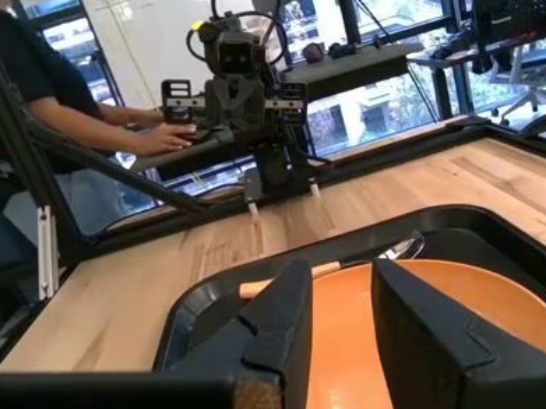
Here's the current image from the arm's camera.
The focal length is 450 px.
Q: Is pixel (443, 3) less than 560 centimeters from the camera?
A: Yes
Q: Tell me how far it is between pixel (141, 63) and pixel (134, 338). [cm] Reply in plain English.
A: Pixel (141, 63) and pixel (134, 338) sit about 306.0 centimeters from each other.
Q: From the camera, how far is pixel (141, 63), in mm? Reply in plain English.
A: From where the picture was taken, pixel (141, 63) is about 3232 millimeters away.
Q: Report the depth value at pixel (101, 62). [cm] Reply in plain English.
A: Pixel (101, 62) has a depth from the camera of 335.3 centimeters.
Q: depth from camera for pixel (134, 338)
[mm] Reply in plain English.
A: Pixel (134, 338) appears at a camera distance of 497 millimeters.
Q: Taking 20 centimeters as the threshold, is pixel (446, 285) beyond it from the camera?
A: Yes
